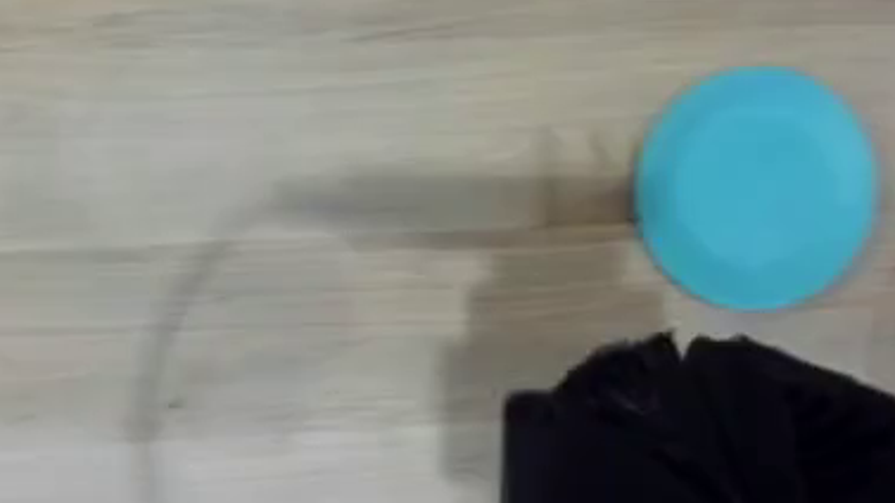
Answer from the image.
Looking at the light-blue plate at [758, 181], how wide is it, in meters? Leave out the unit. 0.115
